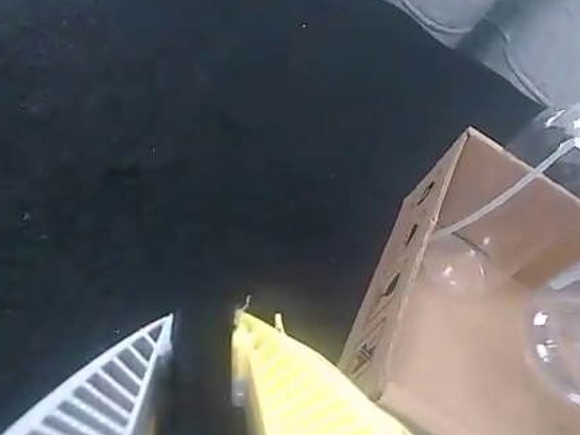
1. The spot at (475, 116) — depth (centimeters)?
41.0 centimeters.
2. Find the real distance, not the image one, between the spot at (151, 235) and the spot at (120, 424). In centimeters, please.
15.5 centimeters.
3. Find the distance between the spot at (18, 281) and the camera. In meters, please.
0.212 meters.
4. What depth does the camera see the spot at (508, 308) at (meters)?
0.300 meters.
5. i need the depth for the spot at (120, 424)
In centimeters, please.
9.6 centimeters.
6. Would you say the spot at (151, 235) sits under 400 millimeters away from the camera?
Yes.
